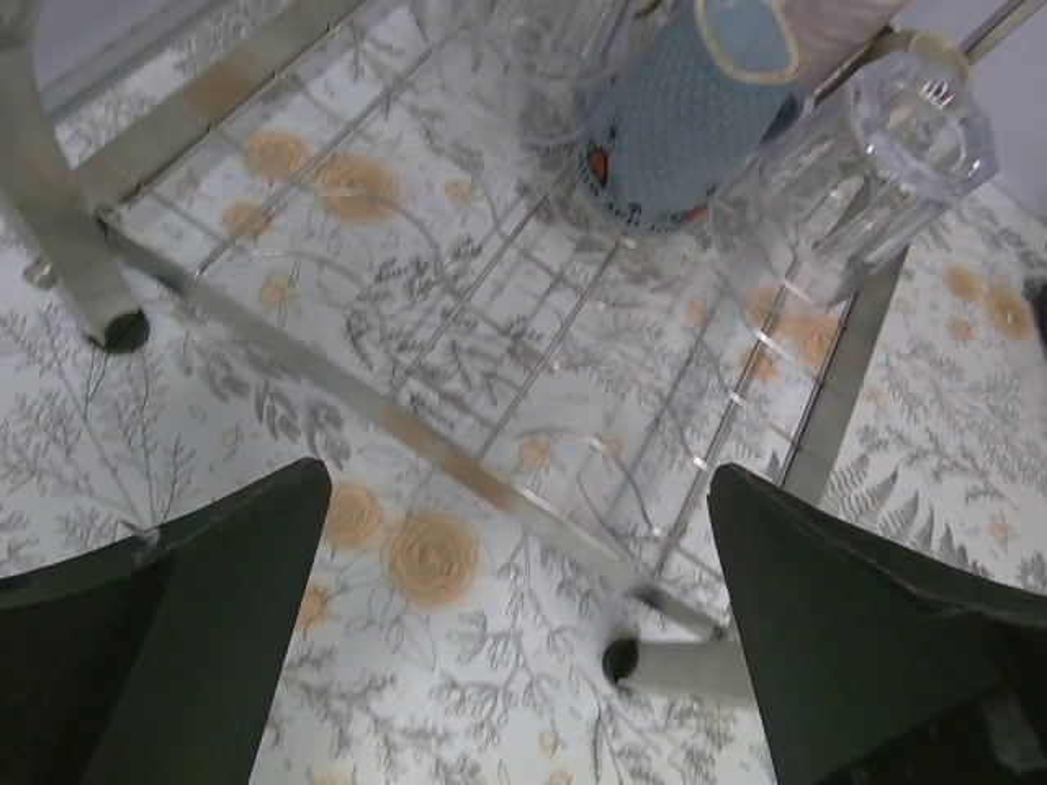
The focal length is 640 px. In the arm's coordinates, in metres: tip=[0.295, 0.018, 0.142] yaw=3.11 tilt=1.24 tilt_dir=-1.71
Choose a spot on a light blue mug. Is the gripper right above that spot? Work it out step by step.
Light blue mug: pixel (678, 123)
Spot straight below the gripper: (417, 548)
Error right in the picture ~ 0.069 m
Error up in the picture ~ 0.146 m
Picture right, in the arm's axes = (cos(yaw), sin(yaw)) = (cos(3.11), sin(3.11)) = (-1.000, 0.032)
Picture up, in the arm's axes = (-sin(yaw), cos(yaw)) = (-0.032, -1.000)
Move = error right * picture right + error up * picture up = 0.069 * (-1.000, 0.032) + 0.146 * (-0.032, -1.000) = (-0.074, -0.144) m
Target = tip + move = (0.295, 0.018) + (-0.074, -0.144) = (0.221, -0.126) m
Distance to move = sqrt((-0.074)**2 + (-0.144)**2) = 0.162 m
Lined up (within 0.02 m)? 0.162 >= 0.02, so no
